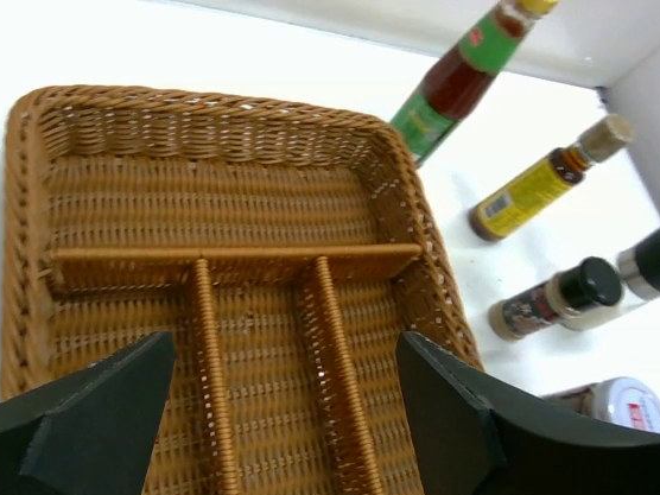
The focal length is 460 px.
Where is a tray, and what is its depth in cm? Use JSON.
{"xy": [262, 230], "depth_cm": 37.3}
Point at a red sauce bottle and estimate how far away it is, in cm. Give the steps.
Position in the image: (457, 82)
Edges: (450, 49), (489, 85)
Span in pixels = sqrt((489 - 450)^2 + (85 - 49)^2) = 53 px
Actual span: about 4.3 cm
Distance from the camera = focal length * actual span / span in pixels = 460 * 4.3 / 53 = 37.3 cm
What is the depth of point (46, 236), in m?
0.29
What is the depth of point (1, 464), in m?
0.07
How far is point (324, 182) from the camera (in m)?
0.41
